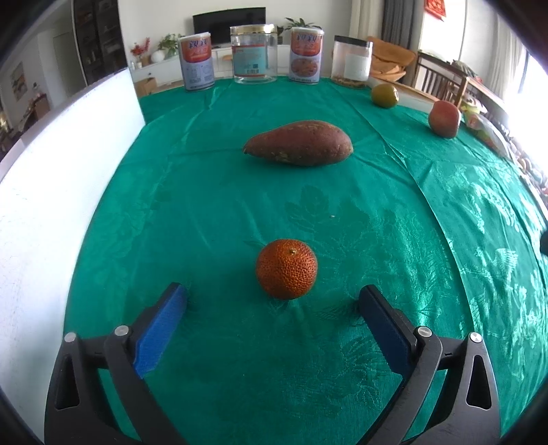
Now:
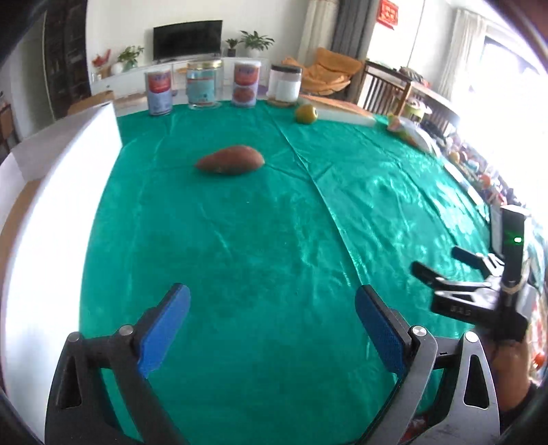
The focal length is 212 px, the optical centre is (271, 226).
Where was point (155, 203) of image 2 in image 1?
[174, 207]
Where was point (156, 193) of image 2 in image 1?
[178, 191]
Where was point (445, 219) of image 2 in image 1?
[535, 247]
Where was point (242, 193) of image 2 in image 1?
[321, 199]
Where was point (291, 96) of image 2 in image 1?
[361, 73]
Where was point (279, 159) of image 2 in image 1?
[366, 148]
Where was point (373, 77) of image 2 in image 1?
[427, 70]
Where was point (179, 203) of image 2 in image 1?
[212, 210]
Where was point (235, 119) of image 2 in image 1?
[296, 95]
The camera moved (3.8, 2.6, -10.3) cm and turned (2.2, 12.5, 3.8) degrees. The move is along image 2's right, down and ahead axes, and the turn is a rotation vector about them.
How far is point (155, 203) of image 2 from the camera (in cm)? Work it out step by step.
Same point in image 1: (174, 207)
Lens distortion: too large to triangulate
Depth by eye ~ 23.3 cm
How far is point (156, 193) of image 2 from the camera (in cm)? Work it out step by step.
Same point in image 1: (178, 191)
Lens distortion: too large to triangulate
Depth by eye ~ 24.3 cm
